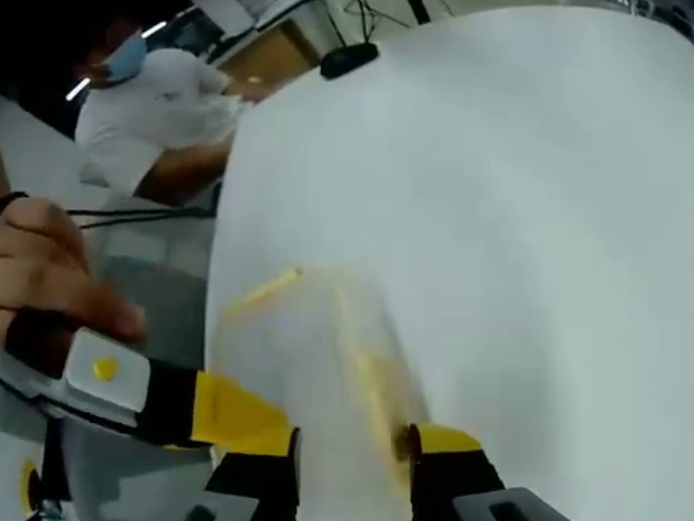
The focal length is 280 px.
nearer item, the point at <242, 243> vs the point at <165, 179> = point at <242, 243>
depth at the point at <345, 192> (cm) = 26.4
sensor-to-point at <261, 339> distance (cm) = 24.4
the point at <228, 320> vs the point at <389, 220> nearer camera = point at <389, 220>
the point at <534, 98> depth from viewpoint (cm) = 20.8
